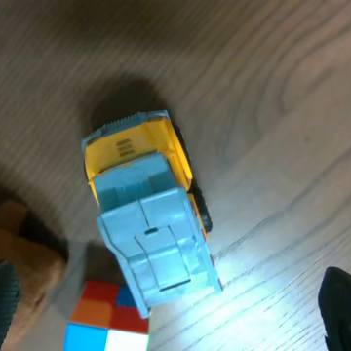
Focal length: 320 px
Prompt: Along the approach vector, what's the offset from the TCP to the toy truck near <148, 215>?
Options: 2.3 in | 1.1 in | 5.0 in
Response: 2.3 in

